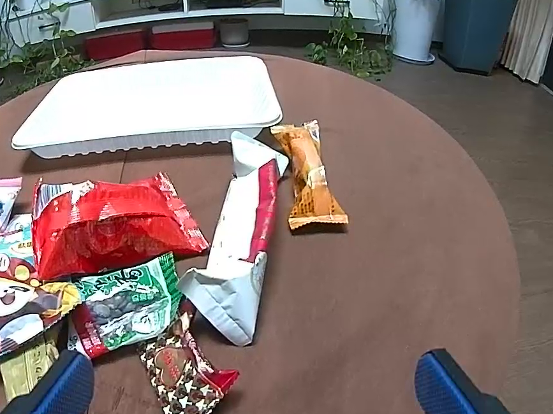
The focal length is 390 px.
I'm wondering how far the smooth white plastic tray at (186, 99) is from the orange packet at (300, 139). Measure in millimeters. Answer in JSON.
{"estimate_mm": 167}
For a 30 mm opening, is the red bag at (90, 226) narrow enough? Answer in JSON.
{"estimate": false}
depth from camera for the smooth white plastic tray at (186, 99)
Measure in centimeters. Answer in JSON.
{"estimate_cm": 39.7}
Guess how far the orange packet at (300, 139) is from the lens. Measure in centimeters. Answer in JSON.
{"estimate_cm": 29.2}
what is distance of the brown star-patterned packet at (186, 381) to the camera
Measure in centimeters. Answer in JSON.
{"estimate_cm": 17.0}
